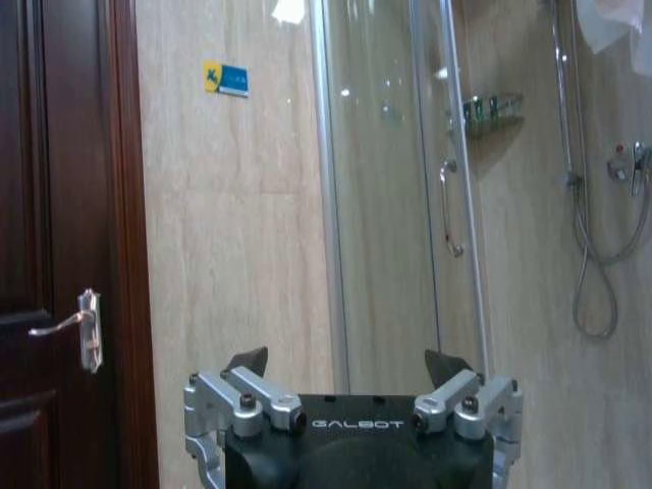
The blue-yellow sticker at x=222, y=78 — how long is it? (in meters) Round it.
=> around 0.12 meters
